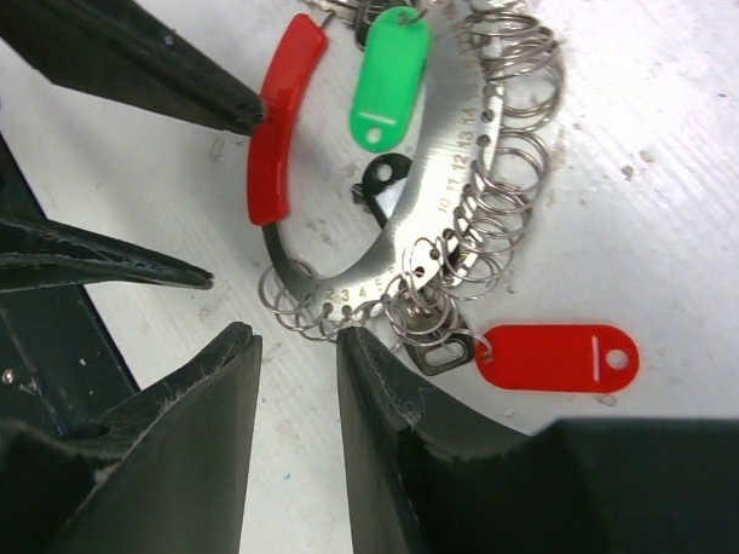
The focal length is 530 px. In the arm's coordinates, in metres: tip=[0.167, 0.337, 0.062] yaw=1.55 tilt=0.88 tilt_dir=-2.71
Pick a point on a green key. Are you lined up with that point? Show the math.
Green key: at (398, 42)
Spot straight below the gripper: (368, 302)
Gap right in the picture ≈ 0.011 m
Gap up in the picture ≈ 0.092 m
Picture right, in the arm's axes = (cos(yaw), sin(yaw)) = (cos(1.55), sin(1.55)) = (0.021, 1.000)
Picture up, in the arm's axes = (-sin(yaw), cos(yaw)) = (-1.000, 0.021)
Move = gap right × picture right + gap up × picture up = 0.011 × (0.021, 1.000) + 0.092 × (-1.000, 0.021) = (-0.092, 0.013) m
Target = tip + move = (0.167, 0.337) + (-0.092, 0.013) = (0.075, 0.350) m
Length of the move = √((-0.092)² + 0.013²) = 0.093 m
Lined up (within 0.02 m)? 0.093 ≥ 0.02, so no
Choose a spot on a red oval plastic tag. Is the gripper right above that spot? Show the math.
Red oval plastic tag: at (550, 357)
Spot straight below the gripper: (368, 302)
Gap right in the picture ≈ 0.064 m
Gap up in the picture ≈ -0.013 m
Picture right, in the arm's axes = (cos(yaw), sin(yaw)) = (cos(1.55), sin(1.55)) = (0.021, 1.000)
Picture up, in the arm's axes = (-sin(yaw), cos(yaw)) = (-1.000, 0.021)
Move = gap right × picture right + gap up × picture up = 0.064 × (0.021, 1.000) + (-0.013) × (-1.000, 0.021) = (0.014, 0.064) m
Target = tip + move = (0.167, 0.337) + (0.014, 0.064) = (0.181, 0.401) m
Length of the move = √(0.014² + 0.064²) = 0.066 m
Lined up (within 0.02 m)? 0.066 ≥ 0.02, so no
